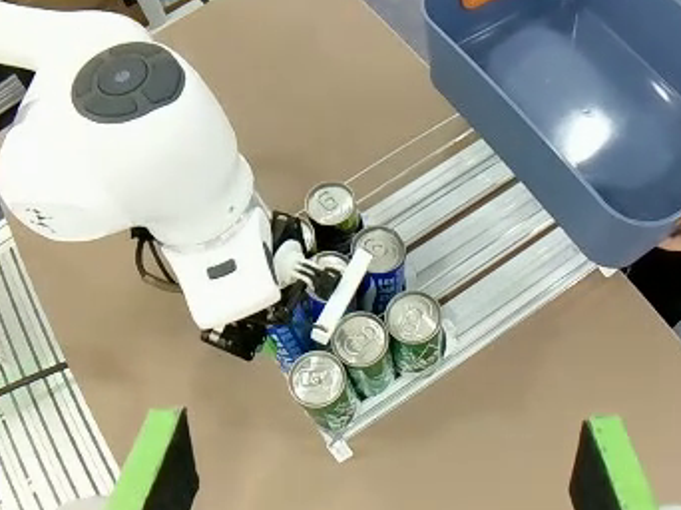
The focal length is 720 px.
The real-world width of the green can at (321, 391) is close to 4.8 cm.
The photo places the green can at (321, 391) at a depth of 62.2 cm.
